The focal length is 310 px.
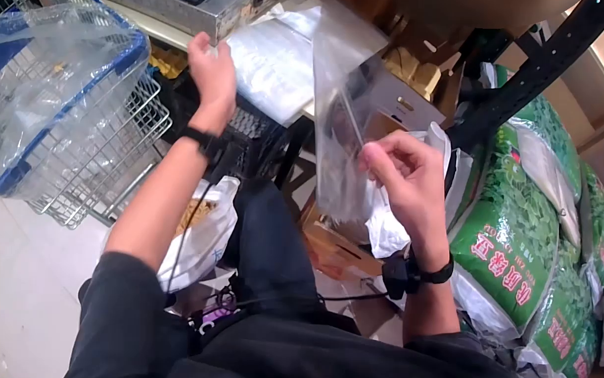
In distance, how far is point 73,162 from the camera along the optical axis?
17.39 inches

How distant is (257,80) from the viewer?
55.9cm

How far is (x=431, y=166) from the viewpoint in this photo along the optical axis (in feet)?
0.979

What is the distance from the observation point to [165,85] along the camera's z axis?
31.54 inches

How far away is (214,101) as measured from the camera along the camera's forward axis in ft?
1.280

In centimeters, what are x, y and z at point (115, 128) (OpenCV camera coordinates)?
(-35.5, -12.2, 50.0)

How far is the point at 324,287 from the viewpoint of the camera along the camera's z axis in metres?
1.271

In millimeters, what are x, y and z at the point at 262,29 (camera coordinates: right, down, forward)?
(-71, -349, 602)

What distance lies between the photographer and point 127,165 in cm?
63.5

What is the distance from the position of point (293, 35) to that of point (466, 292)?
75.8 centimetres

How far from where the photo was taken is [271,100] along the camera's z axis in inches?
21.84

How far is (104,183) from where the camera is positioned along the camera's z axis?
1.966 feet

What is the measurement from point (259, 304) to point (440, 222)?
41.9 centimetres

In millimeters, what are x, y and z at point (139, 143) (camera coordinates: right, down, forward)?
(-375, -111, 632)

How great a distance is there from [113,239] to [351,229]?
28.47 inches

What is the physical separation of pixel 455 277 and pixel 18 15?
122.3 centimetres

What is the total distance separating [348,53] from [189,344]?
72.2cm
